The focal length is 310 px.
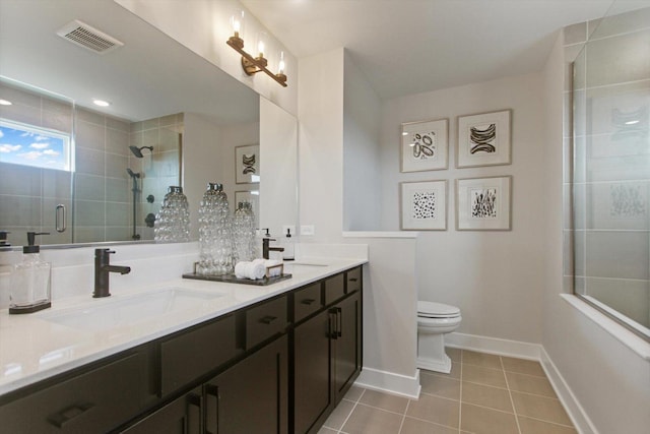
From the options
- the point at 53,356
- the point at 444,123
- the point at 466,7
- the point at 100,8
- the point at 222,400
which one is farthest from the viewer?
the point at 444,123

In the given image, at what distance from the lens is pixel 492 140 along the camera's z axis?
2834 millimetres

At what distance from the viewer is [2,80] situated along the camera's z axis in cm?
94

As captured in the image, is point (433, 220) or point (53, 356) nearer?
point (53, 356)

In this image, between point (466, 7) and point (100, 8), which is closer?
point (100, 8)

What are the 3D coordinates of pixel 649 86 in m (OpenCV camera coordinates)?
(1.54, -0.62, 1.46)

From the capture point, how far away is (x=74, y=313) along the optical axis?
0.98 m

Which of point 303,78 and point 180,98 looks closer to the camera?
point 180,98

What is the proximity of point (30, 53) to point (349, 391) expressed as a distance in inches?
93.9

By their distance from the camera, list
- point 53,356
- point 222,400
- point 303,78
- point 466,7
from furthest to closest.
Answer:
point 303,78 → point 466,7 → point 222,400 → point 53,356

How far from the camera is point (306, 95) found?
2482 mm

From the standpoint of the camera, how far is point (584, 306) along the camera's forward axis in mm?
1805

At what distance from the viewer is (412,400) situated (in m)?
2.03

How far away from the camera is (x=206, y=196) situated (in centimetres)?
163

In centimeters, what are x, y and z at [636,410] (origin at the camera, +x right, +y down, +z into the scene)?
(123, 76, 121)

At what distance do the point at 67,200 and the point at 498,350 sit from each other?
10.6 feet

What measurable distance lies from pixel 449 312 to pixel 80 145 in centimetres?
249

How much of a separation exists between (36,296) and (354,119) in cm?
228

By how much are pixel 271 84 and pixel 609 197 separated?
221 cm

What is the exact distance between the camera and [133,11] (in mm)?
1284

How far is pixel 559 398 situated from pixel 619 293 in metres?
0.88

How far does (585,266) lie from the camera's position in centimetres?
193

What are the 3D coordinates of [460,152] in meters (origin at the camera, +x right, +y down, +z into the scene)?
(1.30, -0.61, 2.95)
